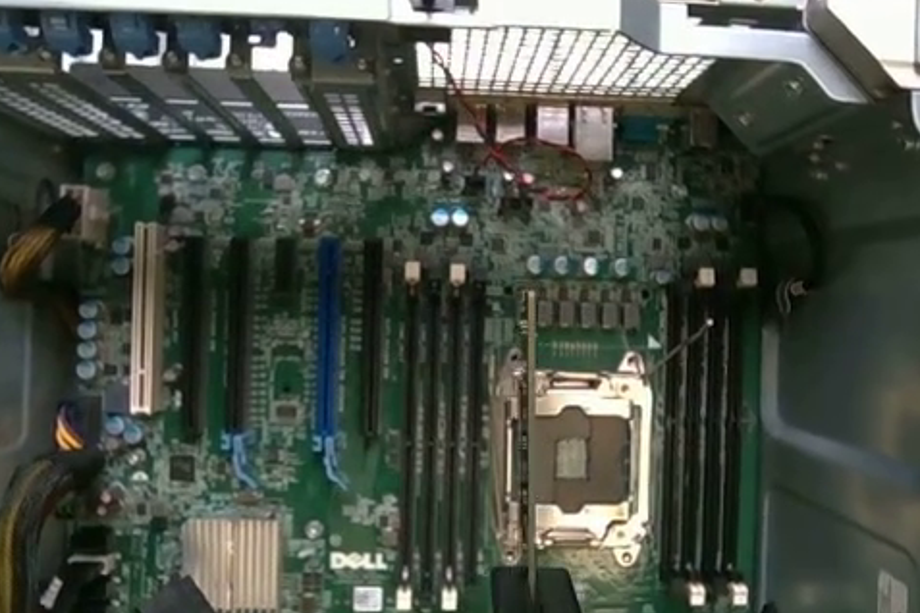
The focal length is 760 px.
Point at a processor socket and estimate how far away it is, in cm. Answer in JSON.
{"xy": [589, 450], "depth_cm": 36.2}
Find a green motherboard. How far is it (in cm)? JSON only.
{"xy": [315, 455], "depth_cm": 35.6}
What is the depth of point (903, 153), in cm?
25.4
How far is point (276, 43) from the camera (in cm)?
24.8
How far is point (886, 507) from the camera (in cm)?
26.6
